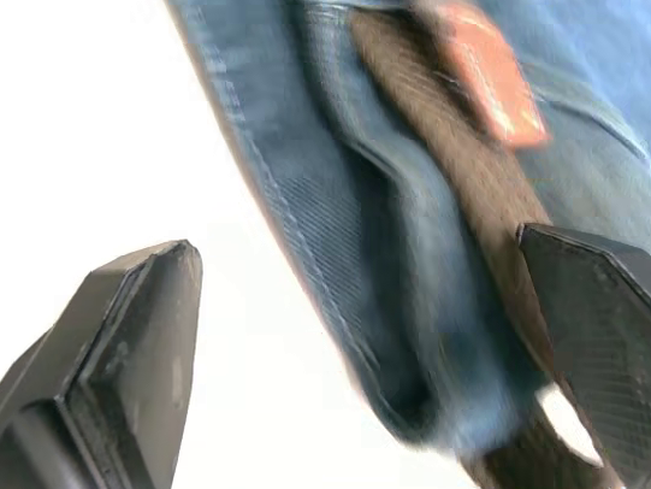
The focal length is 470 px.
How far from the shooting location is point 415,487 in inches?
4.21

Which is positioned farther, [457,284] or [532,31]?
[532,31]

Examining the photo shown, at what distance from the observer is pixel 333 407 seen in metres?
0.109

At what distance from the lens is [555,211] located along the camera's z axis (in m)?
0.119

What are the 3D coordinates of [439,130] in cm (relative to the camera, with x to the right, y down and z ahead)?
(2.7, -2.7, 11.3)

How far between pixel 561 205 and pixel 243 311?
0.083m

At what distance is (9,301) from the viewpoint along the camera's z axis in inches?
3.71

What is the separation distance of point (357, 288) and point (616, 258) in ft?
0.176

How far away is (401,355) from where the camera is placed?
4.16 inches

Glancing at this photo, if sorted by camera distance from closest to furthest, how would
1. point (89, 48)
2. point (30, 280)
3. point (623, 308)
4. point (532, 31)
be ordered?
point (623, 308), point (30, 280), point (89, 48), point (532, 31)

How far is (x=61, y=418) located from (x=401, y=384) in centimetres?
6.8

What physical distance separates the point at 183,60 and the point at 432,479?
0.121m

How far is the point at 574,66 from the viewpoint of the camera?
146 mm

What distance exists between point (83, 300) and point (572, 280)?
7.9cm

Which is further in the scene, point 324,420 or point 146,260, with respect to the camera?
point 324,420

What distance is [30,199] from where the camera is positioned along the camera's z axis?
0.103 metres

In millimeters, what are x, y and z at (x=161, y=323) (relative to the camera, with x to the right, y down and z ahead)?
(-27, 13, 79)

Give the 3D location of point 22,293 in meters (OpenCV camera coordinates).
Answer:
(-0.061, 0.010, 0.096)

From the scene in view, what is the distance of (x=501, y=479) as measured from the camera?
10.2 centimetres

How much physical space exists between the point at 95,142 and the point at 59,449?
0.252ft

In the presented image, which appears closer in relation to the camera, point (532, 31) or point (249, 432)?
point (249, 432)

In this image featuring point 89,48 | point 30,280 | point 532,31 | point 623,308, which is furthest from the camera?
point 532,31

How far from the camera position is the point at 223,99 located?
0.125 metres
